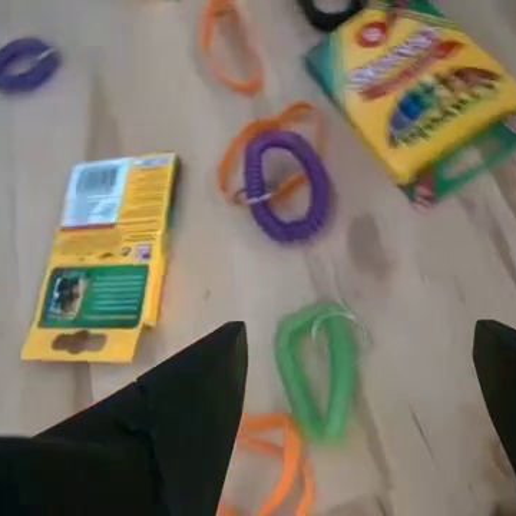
Left or right of the gripper: the purple coil at 27,48? Answer in JSON.

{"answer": "left"}

What forward advance puts the fingertips level with the purple coil at 27,48 in centimetres? Answer in JSON.

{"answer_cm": 27.2}

